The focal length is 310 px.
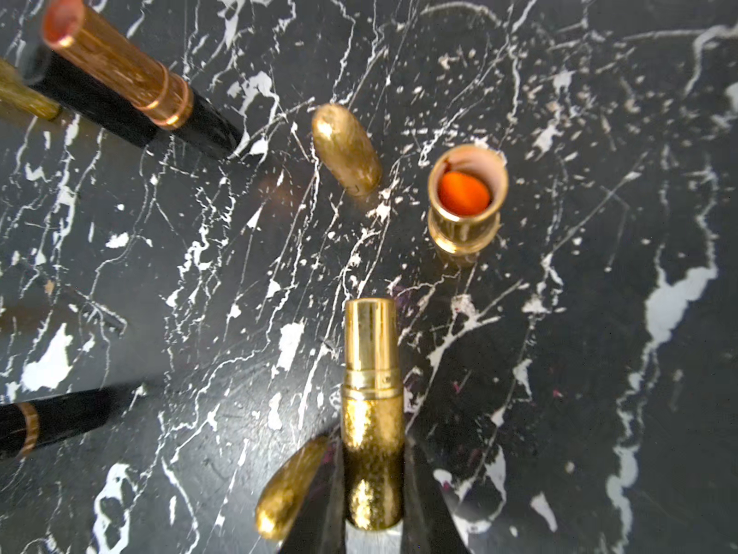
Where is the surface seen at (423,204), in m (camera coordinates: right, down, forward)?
(0.022, -0.028, 0.128)

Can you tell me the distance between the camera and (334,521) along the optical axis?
2.60 inches

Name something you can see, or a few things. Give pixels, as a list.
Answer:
- opened lipstick (467, 201)

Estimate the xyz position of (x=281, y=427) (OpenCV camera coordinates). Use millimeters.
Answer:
(-37, 60, 133)

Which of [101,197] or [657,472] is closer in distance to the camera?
[657,472]

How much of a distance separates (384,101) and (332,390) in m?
0.119

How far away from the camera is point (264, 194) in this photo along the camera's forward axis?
5.86 inches

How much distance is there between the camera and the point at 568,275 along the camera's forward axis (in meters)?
0.111

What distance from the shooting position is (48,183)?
188 millimetres

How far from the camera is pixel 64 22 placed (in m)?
0.095

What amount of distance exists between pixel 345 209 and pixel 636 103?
0.116 m

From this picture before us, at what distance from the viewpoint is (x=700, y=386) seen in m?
0.098

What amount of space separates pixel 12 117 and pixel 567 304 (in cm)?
32.7

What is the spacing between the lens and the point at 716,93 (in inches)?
4.16

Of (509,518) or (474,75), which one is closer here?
(509,518)

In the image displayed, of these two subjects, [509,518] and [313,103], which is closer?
[509,518]

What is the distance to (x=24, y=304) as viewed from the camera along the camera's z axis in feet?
0.596

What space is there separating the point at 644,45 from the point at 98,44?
187mm
